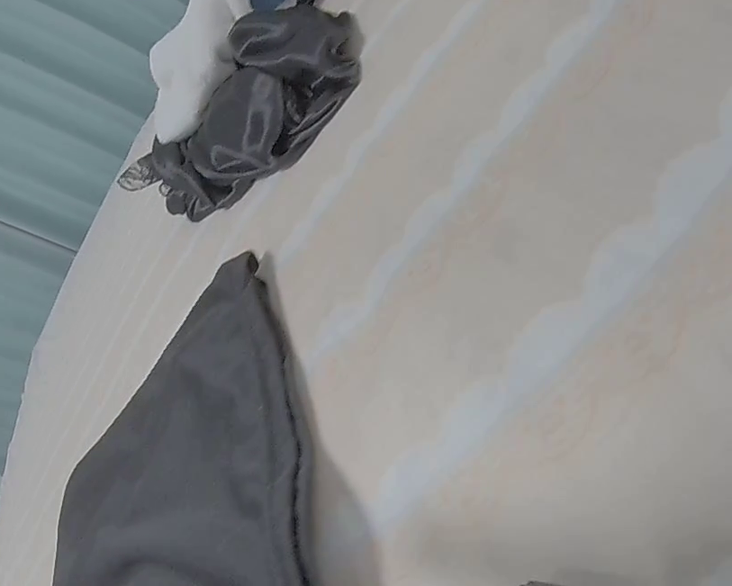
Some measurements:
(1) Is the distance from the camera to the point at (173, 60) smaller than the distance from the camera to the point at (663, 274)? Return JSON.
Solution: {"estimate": false}
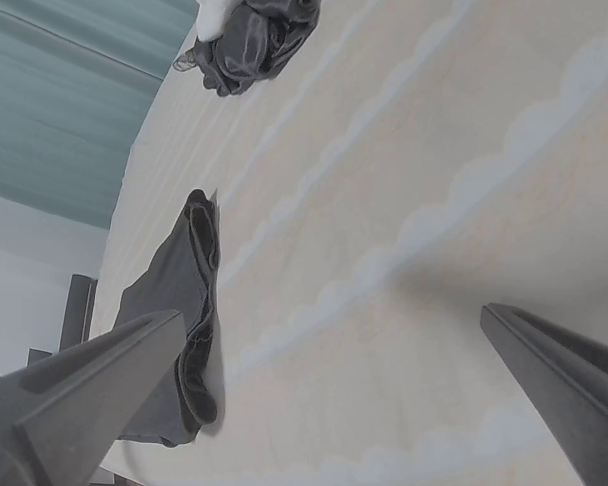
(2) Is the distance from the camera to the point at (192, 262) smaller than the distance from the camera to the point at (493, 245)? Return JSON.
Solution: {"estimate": false}
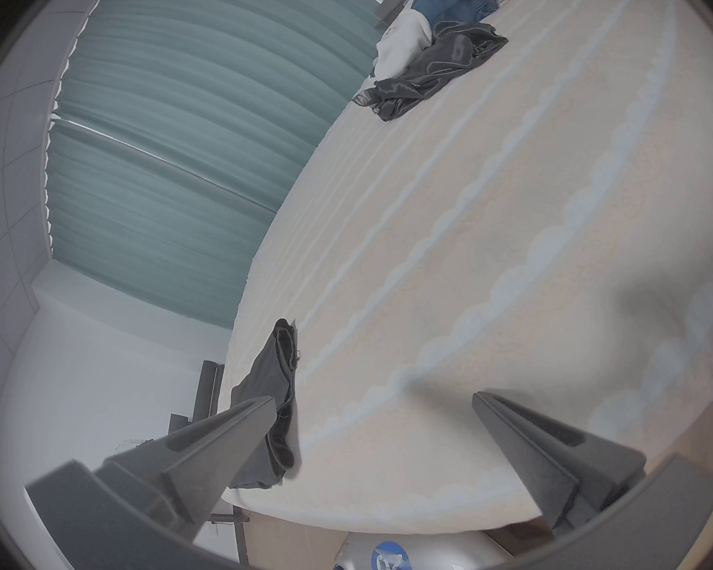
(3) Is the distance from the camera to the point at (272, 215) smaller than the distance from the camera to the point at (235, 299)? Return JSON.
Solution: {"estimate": true}
